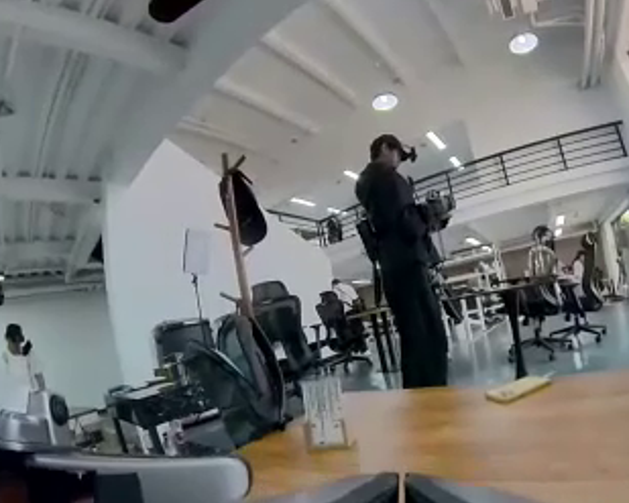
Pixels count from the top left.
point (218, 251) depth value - 4.06 metres
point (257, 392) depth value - 0.89 metres
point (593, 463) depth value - 0.22 metres
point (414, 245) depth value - 1.45 metres
